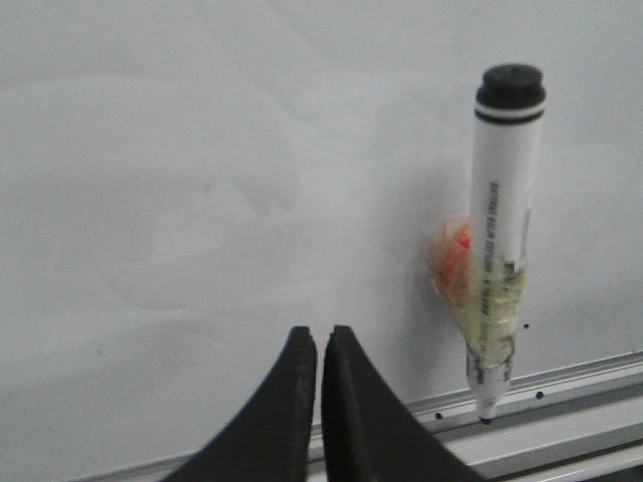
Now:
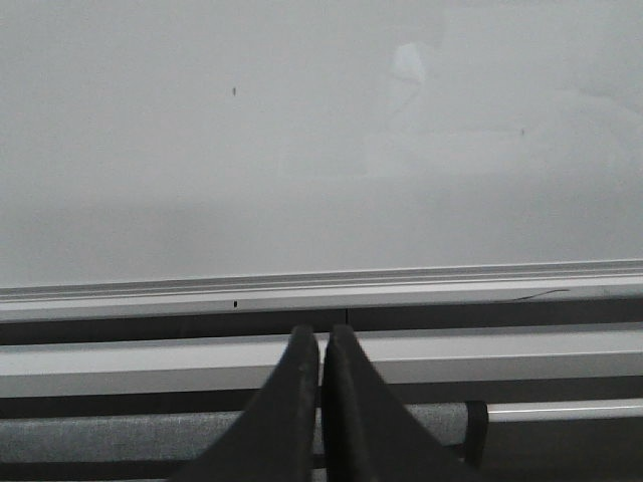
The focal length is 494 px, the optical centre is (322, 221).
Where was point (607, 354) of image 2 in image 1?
out of view
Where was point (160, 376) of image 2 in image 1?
out of view
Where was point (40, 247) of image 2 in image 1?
out of view
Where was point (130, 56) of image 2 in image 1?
out of view
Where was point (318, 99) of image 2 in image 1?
out of view
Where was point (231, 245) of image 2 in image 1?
out of view
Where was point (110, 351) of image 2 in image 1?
out of view
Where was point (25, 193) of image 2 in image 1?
out of view
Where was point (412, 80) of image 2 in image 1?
out of view
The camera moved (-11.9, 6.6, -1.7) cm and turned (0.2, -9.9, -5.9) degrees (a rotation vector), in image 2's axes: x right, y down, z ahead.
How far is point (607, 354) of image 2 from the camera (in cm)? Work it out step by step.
In image 1: out of view, so can't triangulate
Depth by eye ≈ 26.5 cm
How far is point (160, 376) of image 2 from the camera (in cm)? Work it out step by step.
In image 1: out of view, so can't triangulate
Depth by eye ≈ 26.1 cm
